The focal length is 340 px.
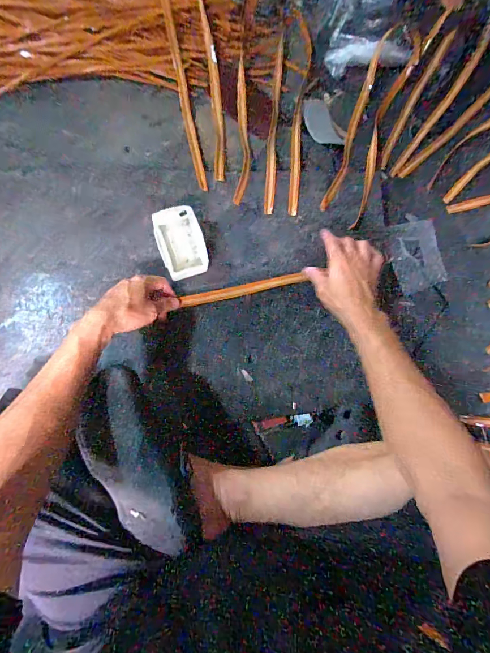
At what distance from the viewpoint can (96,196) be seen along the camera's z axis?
55.9 cm

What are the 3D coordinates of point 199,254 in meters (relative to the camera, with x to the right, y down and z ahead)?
(-0.073, -0.115, 0.539)

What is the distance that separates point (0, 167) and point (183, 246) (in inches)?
13.55

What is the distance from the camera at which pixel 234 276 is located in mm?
573

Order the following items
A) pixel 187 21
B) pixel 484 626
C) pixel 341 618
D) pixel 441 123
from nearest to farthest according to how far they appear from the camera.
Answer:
pixel 484 626 → pixel 341 618 → pixel 187 21 → pixel 441 123

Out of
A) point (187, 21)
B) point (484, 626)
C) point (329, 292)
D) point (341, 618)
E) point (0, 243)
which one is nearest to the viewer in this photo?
point (484, 626)

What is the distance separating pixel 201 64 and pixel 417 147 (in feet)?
1.449

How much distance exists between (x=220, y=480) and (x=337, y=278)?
0.328 metres

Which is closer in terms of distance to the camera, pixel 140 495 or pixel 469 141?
pixel 140 495

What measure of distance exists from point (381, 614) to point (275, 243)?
0.499 m

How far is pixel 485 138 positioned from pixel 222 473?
80.2 cm

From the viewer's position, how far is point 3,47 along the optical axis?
586mm

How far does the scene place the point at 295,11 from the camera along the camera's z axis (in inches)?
25.13

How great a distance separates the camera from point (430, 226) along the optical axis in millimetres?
643

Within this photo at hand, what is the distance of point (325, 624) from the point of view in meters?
0.366

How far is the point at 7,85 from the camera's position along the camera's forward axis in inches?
23.50

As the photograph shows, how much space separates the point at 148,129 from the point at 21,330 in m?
0.407

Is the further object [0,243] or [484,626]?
[0,243]

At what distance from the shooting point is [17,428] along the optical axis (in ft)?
1.040

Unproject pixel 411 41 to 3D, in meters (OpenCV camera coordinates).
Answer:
(0.306, -0.524, 0.622)

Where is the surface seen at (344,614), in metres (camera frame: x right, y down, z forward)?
(0.107, 0.309, 0.363)

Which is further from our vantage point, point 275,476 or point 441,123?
point 441,123

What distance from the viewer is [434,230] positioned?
0.648 m
